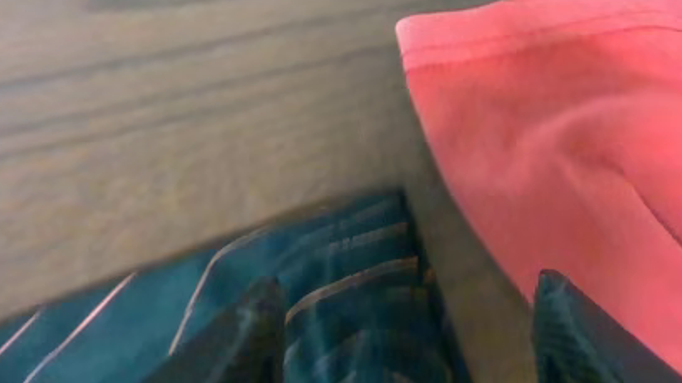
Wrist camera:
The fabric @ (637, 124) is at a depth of 16.0 centimeters.
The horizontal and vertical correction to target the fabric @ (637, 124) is 6.9 centimeters right and 0.3 centimeters up.
